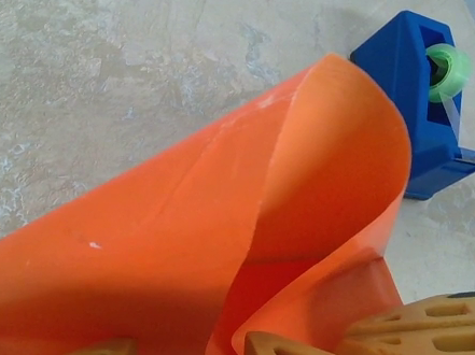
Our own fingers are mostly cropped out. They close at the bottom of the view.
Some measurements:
Give the along-axis distance from the fingertip plane to the green roll. Use centimetres. Tell me briefly.
Roughly 29.2 centimeters.
sideways move needed to align with the green roll (centimetres)? Tell me briefly.
Just about 21.6 centimeters to the right.
camera image wise should i go up or down to be aiming at the green roll
Tell me briefly.
Camera frame says up.
